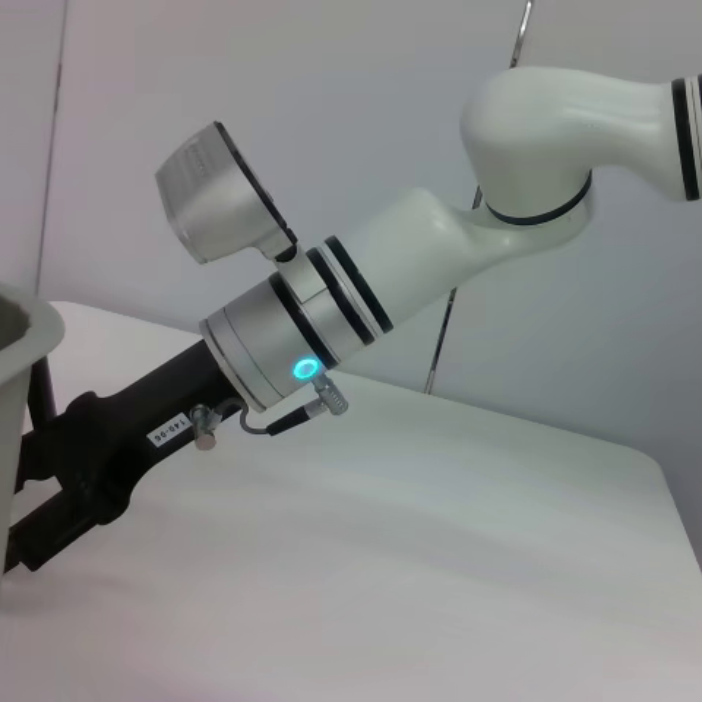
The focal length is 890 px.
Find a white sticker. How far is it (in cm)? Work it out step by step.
Position in the image: (179, 423)
Endpoints: (152, 441), (188, 418)
Size in the image = sqrt((188 - 152)^2 + (441 - 418)^2) = 43 px
True size: about 2.0 cm
Distance = focal length * true size / size in the image = 890 * 2.0 / 43 = 41.4 cm
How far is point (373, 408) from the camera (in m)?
0.76
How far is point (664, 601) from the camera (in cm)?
57.6
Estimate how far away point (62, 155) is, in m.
0.80
